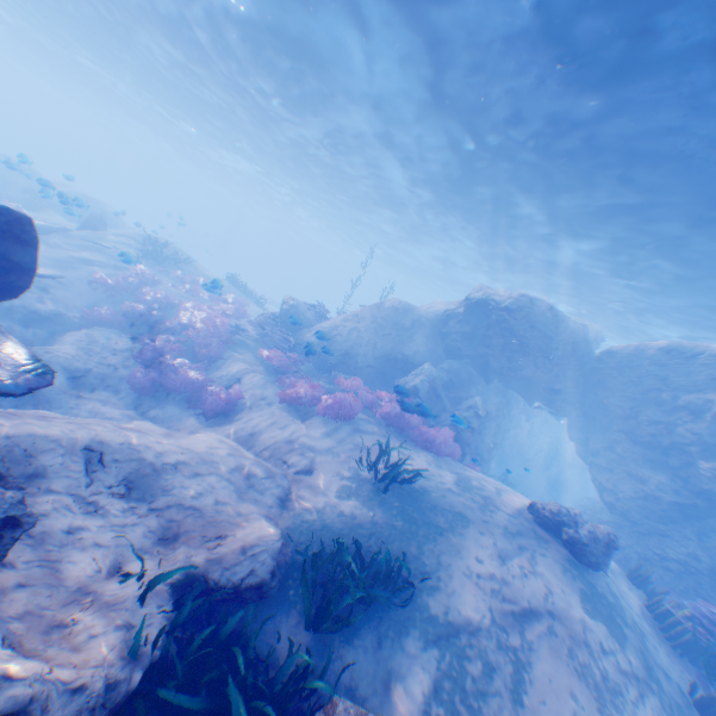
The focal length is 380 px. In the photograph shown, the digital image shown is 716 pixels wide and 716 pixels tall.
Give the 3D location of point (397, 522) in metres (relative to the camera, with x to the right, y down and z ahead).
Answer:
(0.81, 3.41, 8.01)

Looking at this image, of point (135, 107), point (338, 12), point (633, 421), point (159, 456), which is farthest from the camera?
point (135, 107)

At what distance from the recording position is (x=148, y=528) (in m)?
5.72

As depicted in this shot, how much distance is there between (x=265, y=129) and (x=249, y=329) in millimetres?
16824

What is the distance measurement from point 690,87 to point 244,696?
546 inches

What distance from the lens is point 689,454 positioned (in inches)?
520

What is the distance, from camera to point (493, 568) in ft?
24.8

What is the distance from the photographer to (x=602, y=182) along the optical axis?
43.9ft

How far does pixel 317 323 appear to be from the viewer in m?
18.9

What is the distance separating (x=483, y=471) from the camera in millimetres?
17714

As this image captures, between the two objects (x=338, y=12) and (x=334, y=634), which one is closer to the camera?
(x=334, y=634)

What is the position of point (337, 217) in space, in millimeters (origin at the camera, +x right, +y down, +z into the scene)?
(-2197, -14907, 40013)

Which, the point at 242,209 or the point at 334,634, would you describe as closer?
the point at 334,634

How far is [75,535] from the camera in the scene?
16.4 feet

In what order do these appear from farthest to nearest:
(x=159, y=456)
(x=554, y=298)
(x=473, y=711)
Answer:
1. (x=554, y=298)
2. (x=159, y=456)
3. (x=473, y=711)

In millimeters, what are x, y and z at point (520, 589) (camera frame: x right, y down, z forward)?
(3064, 4377, 7385)

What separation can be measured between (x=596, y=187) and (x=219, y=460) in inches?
600

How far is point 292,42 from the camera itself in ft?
47.5

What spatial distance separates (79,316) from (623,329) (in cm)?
3245

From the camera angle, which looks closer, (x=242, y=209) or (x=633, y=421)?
(x=633, y=421)

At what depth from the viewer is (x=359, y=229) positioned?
132 ft

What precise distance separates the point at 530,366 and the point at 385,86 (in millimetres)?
12291

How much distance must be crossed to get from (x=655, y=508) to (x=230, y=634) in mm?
14835
